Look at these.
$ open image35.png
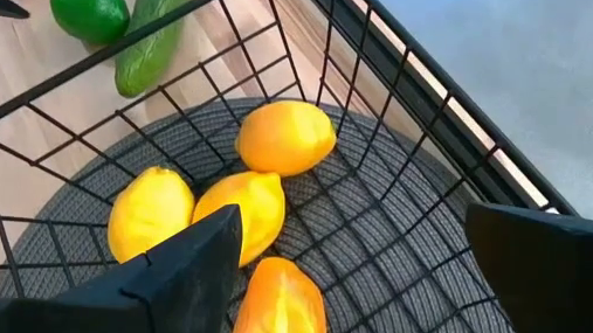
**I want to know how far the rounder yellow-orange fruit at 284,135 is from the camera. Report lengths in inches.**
9.7 inches or so.

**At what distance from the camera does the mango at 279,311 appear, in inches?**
About 8.1 inches from the camera.

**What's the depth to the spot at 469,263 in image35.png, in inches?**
Around 9.7 inches.

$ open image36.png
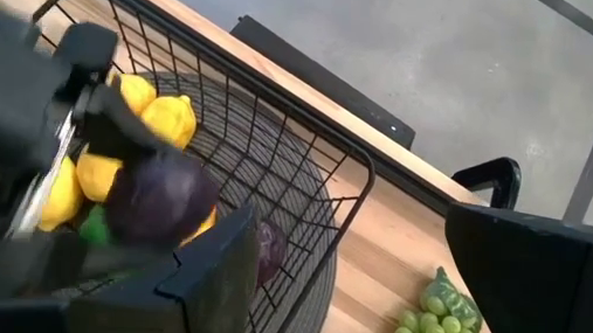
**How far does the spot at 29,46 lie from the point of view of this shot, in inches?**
Approximately 7.9 inches.

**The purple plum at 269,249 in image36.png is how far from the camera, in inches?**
13.4 inches from the camera.

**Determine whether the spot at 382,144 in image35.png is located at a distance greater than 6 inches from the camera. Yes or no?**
yes

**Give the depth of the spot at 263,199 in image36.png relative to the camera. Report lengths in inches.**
About 15.9 inches from the camera.

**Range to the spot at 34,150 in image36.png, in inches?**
About 7.1 inches from the camera.

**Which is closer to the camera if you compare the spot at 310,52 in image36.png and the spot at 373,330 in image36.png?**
The spot at 373,330 in image36.png, it seems.

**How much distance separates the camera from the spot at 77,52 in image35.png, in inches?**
14.3 inches from the camera.

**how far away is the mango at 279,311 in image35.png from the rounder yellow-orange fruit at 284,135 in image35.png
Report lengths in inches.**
Just about 4.2 inches.

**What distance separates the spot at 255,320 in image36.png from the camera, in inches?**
Around 15.0 inches.

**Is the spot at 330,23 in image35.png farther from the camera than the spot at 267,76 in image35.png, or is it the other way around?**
The spot at 267,76 in image35.png is deeper.

